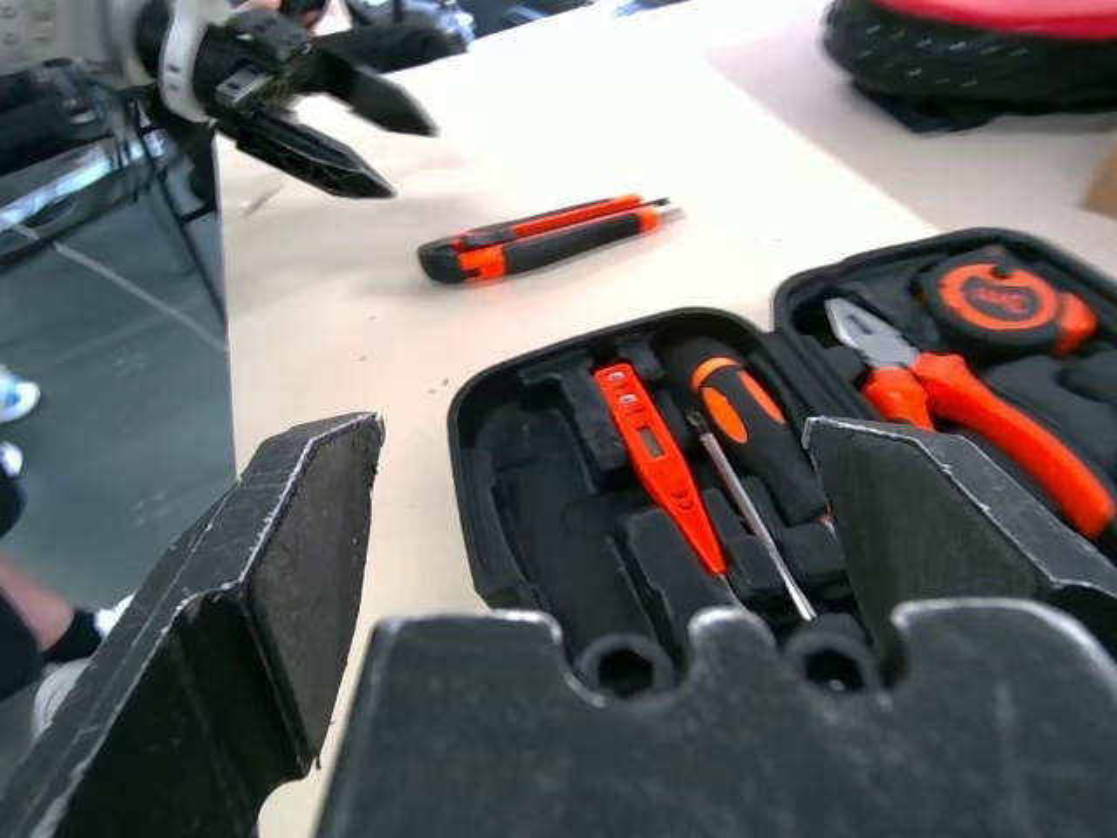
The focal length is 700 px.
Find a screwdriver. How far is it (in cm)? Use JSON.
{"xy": [751, 423], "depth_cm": 26.3}
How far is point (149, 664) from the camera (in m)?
0.052
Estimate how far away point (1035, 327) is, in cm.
28.0
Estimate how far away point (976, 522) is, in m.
0.065
